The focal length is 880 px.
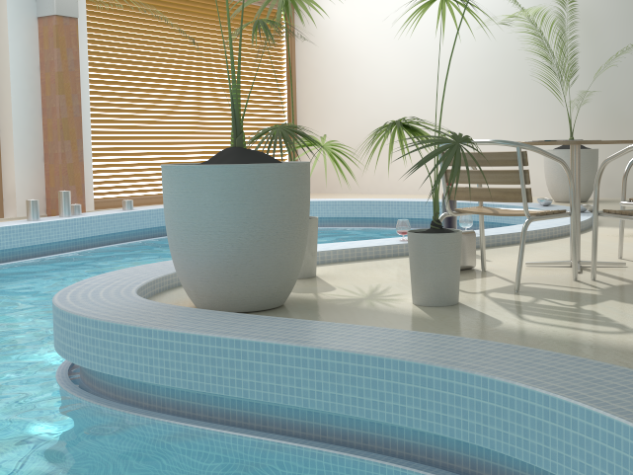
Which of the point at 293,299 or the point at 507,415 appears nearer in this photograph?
the point at 507,415

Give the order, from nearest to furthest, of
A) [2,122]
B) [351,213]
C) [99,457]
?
[99,457] → [2,122] → [351,213]

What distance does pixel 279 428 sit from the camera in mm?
3021

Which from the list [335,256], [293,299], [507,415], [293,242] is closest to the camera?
[507,415]

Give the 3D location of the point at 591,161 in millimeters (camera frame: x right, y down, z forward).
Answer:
(3272, -905, 10241)

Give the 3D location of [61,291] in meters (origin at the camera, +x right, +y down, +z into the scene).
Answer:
(-1.14, 0.24, 4.04)

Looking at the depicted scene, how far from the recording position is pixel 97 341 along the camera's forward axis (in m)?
3.38

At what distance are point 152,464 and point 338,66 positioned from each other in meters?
11.2

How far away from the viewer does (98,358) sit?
133 inches

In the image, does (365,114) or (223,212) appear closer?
(223,212)

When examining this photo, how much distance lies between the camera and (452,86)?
40.5 ft

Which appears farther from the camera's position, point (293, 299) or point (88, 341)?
point (293, 299)

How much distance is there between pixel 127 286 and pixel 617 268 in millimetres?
2676

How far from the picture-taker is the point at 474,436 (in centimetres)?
243

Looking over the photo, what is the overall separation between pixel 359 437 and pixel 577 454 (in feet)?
2.92

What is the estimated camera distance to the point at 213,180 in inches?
143

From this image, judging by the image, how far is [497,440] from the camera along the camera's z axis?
7.75ft

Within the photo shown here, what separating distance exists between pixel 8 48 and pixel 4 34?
0.17 m

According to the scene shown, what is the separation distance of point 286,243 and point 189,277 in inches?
17.5

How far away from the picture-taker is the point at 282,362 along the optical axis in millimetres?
2862

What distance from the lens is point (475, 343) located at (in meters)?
2.76

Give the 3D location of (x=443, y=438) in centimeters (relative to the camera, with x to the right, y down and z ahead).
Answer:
(38, 61, 264)

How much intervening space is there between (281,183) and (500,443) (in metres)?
1.69
